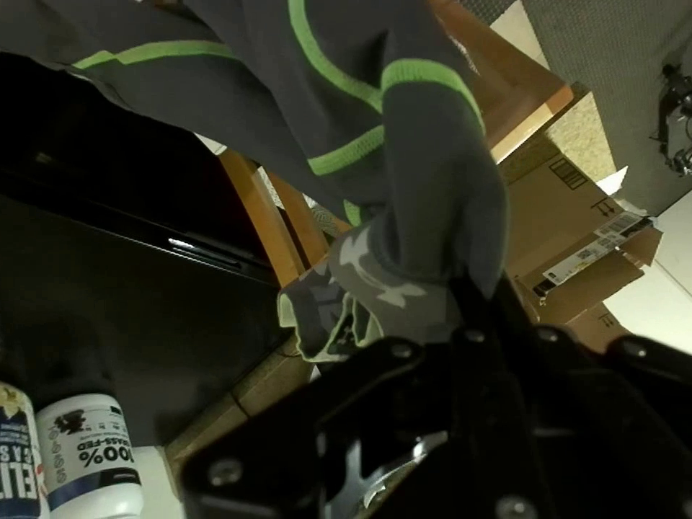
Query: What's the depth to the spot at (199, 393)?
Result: 118.5 centimetres.
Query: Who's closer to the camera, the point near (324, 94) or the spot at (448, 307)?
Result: The spot at (448, 307).
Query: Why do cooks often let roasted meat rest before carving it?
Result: Resting helps the meat hold on to its juices when it is cut.
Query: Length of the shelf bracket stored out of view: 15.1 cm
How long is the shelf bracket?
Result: The shelf bracket is 15.1 cm long.
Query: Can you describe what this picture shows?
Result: A dark gripper is near a piece of grey clothing with green stitching, with an open cardboard box, some wooden furniture, a dark glossy surface and two labelled tubs around it.
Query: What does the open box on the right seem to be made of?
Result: It seems to be made of brown cardboard.
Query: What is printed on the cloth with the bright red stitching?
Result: The stitching is green, not red.
